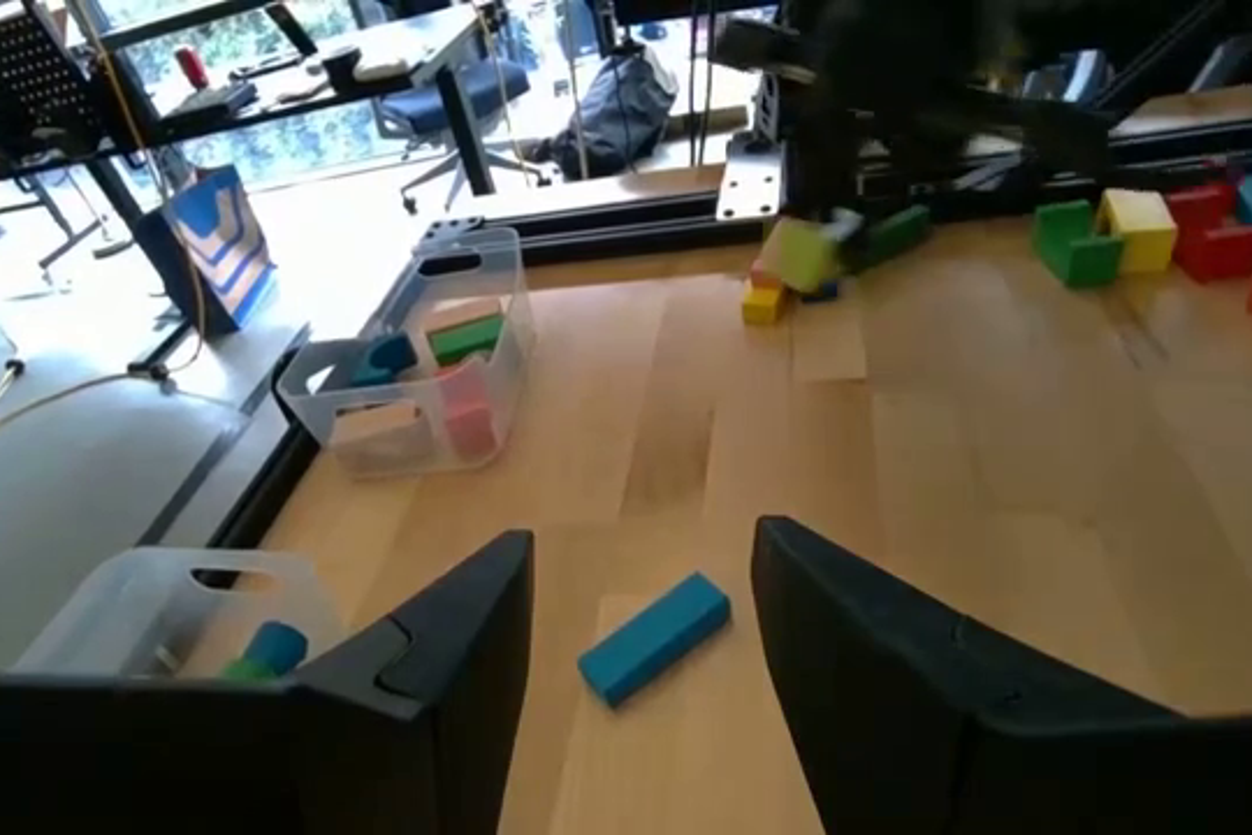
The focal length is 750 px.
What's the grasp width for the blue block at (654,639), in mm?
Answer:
27 mm
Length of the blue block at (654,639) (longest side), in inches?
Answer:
3.1 in
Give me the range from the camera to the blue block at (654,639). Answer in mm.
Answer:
352 mm
